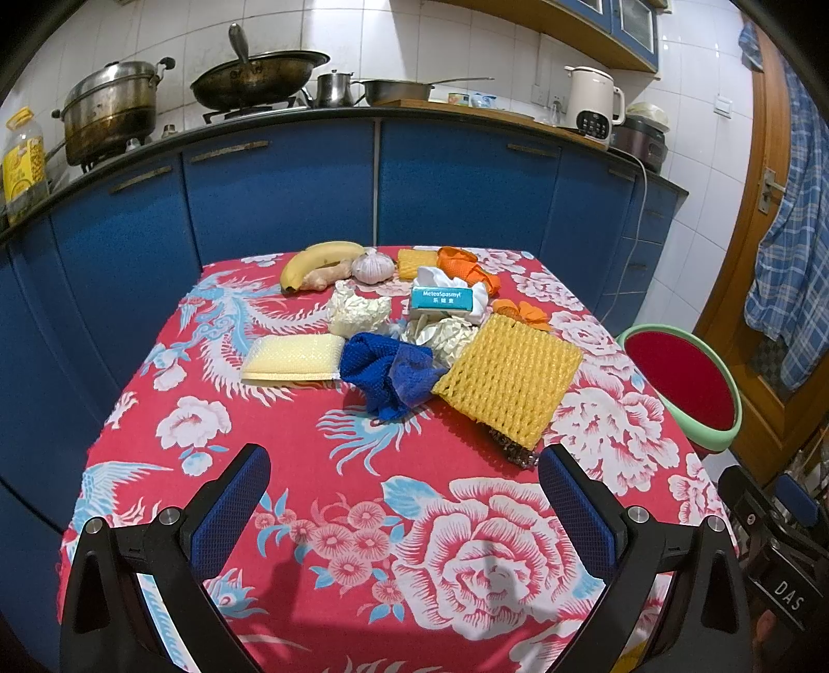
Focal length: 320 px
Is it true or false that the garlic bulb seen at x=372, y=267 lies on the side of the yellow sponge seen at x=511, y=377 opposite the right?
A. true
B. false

A

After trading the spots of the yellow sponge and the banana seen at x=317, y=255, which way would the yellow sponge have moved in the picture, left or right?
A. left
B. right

A

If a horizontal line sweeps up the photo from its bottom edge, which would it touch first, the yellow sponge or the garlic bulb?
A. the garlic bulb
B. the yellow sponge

B

